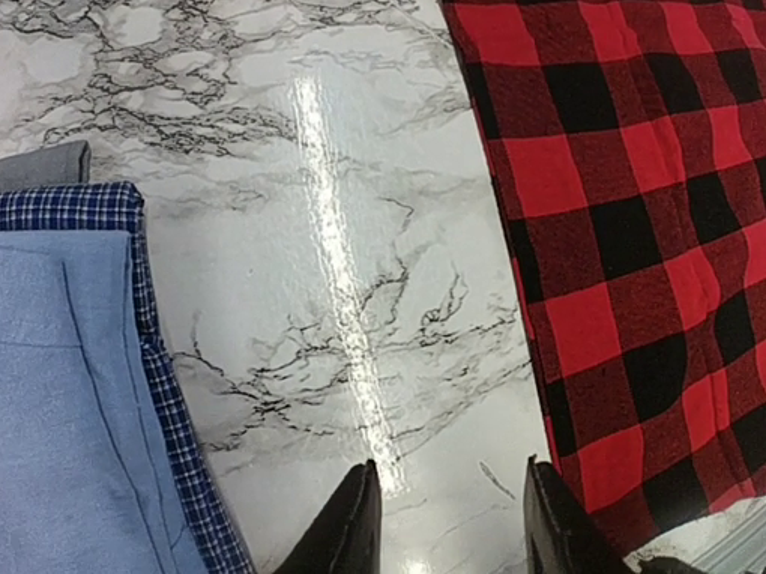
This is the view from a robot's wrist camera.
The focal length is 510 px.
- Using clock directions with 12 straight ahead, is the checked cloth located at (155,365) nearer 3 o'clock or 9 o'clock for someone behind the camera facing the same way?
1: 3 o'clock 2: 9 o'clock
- 2
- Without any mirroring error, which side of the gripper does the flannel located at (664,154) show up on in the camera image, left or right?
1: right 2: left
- 1
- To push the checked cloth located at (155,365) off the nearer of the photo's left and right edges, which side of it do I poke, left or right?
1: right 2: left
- 1
